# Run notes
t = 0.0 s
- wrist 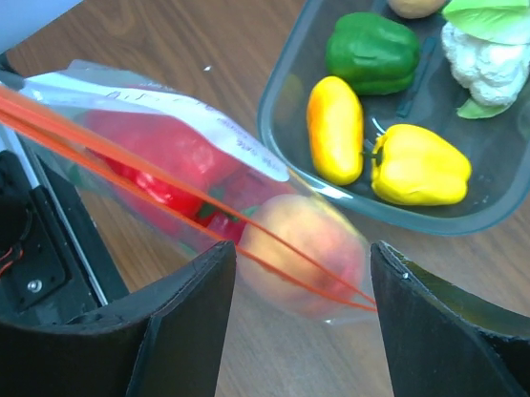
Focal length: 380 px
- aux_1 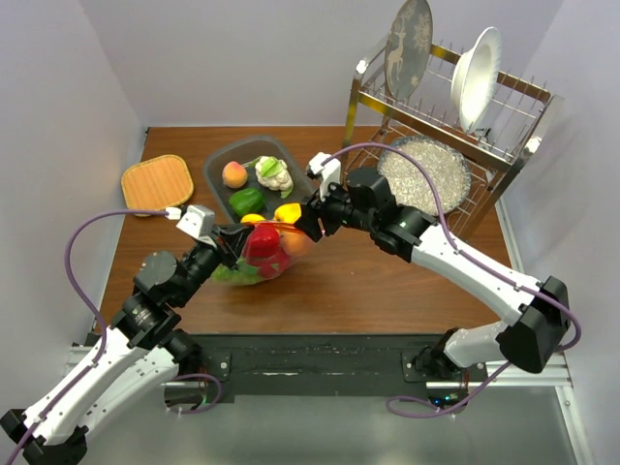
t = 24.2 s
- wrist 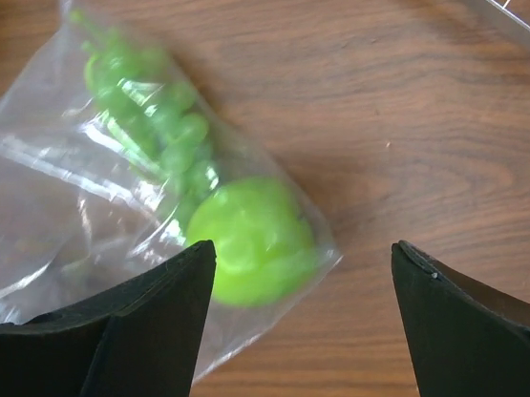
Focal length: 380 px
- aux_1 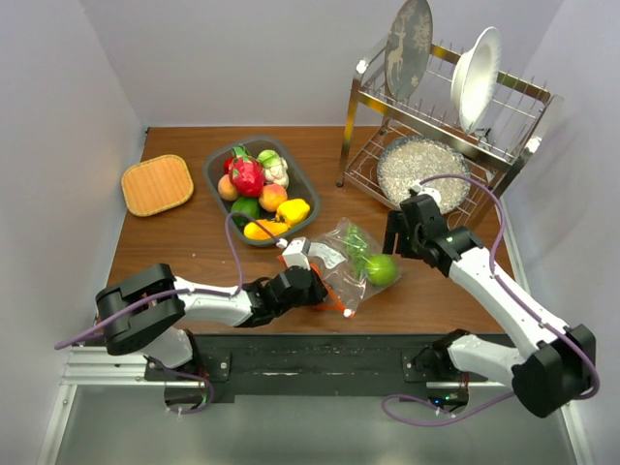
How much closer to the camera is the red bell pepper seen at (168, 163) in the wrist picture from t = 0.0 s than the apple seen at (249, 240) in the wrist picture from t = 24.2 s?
1.8 inches
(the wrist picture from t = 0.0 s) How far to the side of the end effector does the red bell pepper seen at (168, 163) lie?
Left by 2.3 inches
